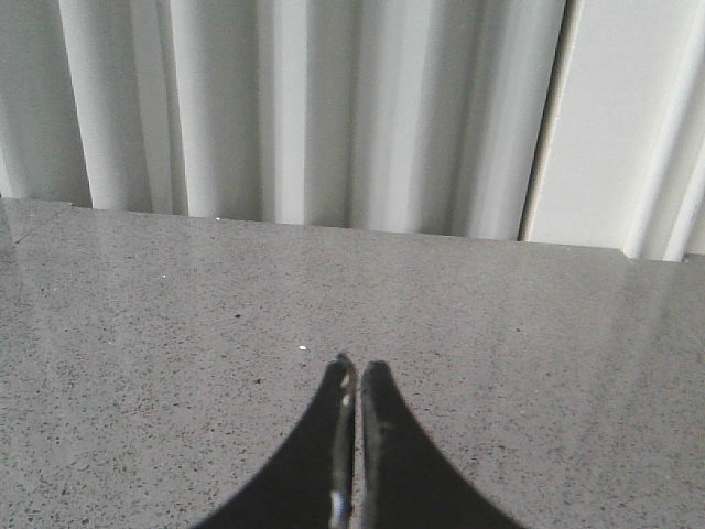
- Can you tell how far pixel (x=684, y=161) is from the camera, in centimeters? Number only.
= 58.4
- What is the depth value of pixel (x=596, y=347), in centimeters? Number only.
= 47.0
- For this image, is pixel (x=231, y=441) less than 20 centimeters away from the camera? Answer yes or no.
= no
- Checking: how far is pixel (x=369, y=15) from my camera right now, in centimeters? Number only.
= 58.2
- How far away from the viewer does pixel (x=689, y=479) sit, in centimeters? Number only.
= 34.6
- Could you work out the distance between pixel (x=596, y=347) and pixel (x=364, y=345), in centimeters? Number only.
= 20.2
